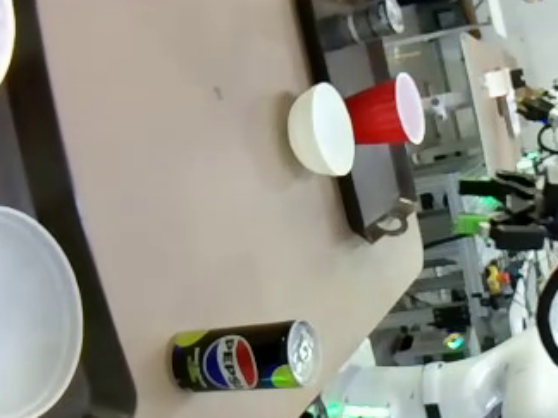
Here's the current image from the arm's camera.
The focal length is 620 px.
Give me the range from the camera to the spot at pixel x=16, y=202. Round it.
roughly 17 inches
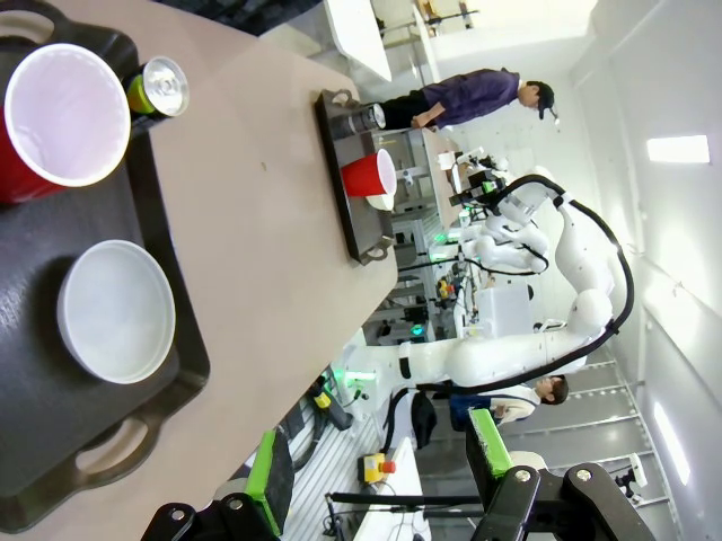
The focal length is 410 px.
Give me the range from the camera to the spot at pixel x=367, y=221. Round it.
roughly 41 inches
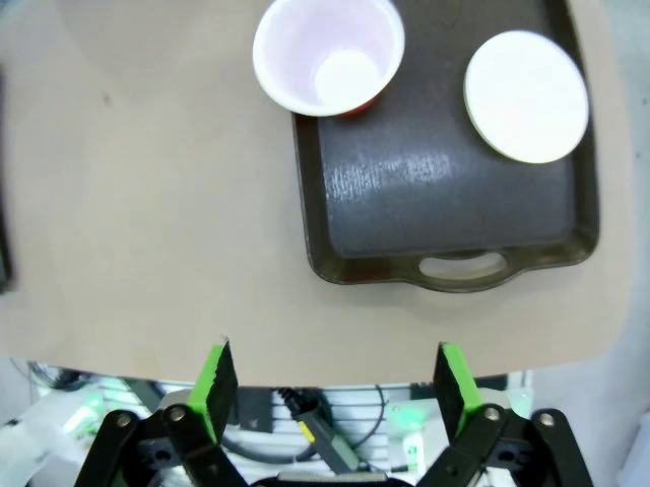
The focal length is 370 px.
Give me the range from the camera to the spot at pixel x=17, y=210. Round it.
roughly 16 inches
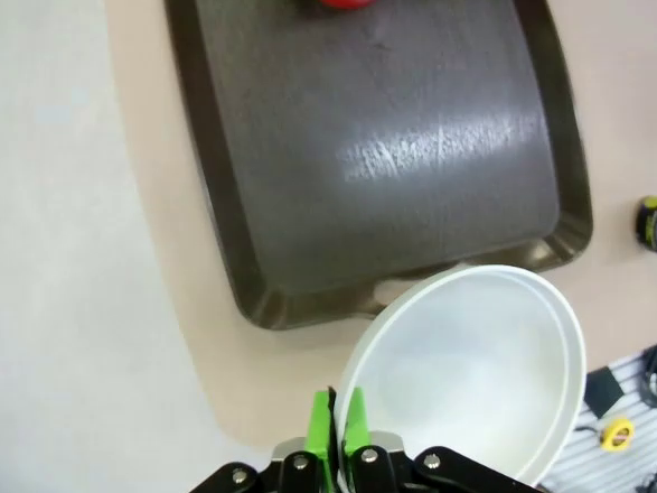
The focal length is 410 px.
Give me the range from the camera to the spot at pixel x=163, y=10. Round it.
roughly 10 inches
